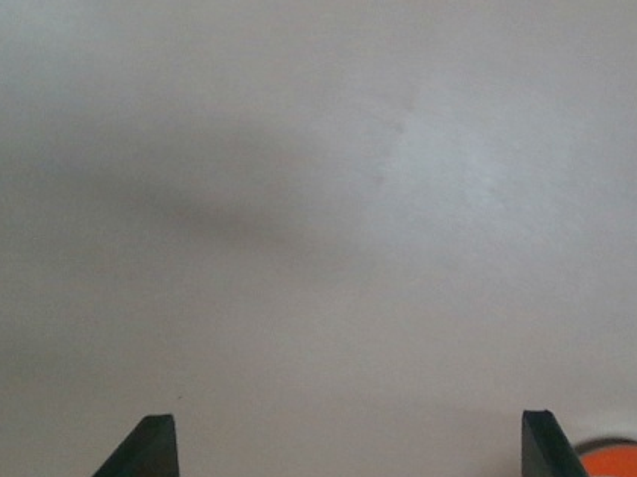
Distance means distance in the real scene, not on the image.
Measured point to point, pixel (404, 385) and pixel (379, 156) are 8 in apart.
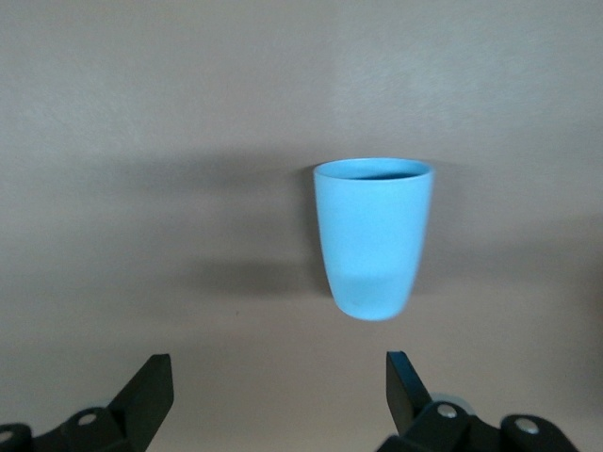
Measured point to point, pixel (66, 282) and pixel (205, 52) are 9 in apart.
